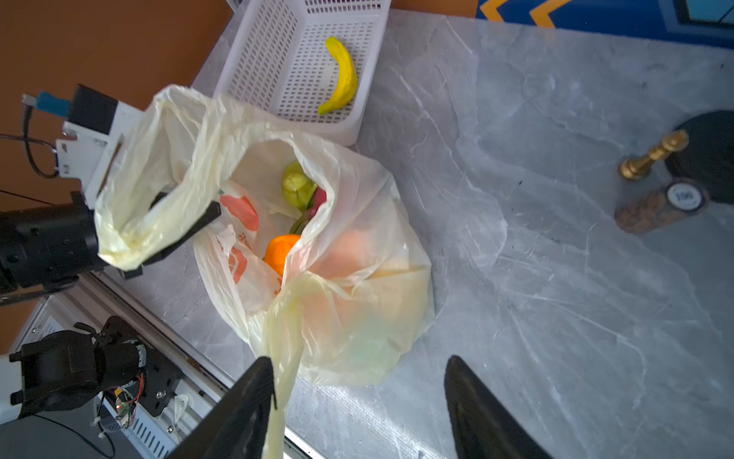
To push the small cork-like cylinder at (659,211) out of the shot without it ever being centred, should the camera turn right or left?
Left
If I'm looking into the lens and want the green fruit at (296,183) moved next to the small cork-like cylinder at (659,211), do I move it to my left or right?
Left
